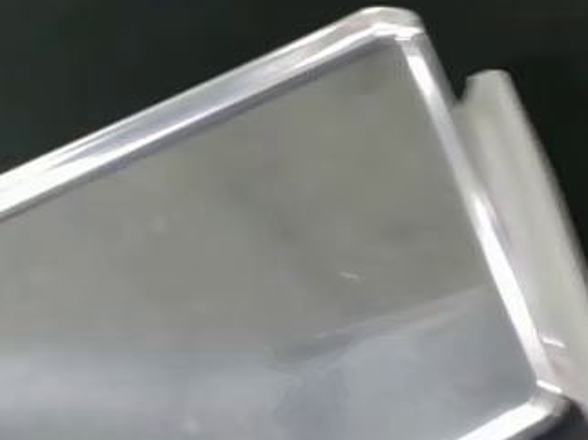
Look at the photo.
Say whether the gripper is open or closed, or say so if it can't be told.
can't be told; no gripper is clearly visible
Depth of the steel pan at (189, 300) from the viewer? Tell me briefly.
324 mm from the camera.
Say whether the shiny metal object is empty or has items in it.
empty
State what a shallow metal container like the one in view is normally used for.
holding food or other items
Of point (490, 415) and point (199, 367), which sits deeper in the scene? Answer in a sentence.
Point (199, 367) is deeper.
